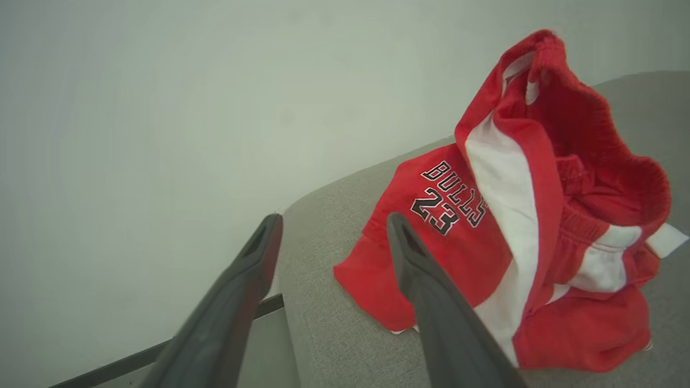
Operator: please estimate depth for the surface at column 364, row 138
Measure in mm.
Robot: Around 562mm.
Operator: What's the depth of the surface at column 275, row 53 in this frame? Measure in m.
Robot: Around 0.45m.
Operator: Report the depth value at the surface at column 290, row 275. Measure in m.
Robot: Around 0.33m.
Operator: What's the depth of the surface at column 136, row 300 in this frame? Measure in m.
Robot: Around 0.59m.
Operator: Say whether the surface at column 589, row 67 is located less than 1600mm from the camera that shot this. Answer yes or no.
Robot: Yes.
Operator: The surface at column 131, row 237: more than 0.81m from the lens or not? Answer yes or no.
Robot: No.
